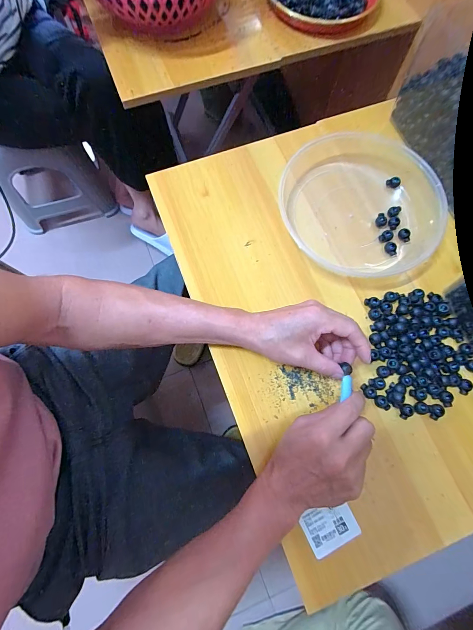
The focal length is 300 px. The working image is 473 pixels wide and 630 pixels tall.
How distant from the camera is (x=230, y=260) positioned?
43.1 centimetres

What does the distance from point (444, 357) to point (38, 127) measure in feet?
3.053

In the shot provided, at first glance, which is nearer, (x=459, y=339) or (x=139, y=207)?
(x=459, y=339)

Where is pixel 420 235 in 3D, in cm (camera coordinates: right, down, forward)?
(26.6, -11.6, 42.9)

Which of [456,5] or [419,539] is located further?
[456,5]

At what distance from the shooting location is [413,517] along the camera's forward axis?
13.26 inches

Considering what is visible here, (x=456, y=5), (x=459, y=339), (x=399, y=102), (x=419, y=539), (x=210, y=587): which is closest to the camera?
(x=210, y=587)

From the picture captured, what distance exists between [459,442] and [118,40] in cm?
85.6

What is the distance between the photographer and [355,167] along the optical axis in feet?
1.524

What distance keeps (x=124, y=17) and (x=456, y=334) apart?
2.371 feet

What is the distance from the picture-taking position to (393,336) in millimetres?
382

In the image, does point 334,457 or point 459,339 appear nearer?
point 334,457

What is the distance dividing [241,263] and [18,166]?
74.9 cm

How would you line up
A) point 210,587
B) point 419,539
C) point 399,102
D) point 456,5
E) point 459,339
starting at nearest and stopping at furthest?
point 210,587, point 419,539, point 459,339, point 399,102, point 456,5

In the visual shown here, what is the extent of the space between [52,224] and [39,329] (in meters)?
0.845

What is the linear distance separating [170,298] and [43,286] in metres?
0.132

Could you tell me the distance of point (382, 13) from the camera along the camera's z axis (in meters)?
0.564

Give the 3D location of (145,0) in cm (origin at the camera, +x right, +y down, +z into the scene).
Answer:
(-14.1, -48.9, 46.0)

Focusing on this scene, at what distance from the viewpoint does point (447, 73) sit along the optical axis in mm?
409

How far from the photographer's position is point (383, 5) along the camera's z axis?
1.861 feet

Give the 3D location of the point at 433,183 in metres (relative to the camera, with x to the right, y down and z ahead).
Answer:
(0.279, -0.187, 0.420)

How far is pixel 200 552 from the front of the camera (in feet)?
1.013

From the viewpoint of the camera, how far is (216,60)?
54.5cm
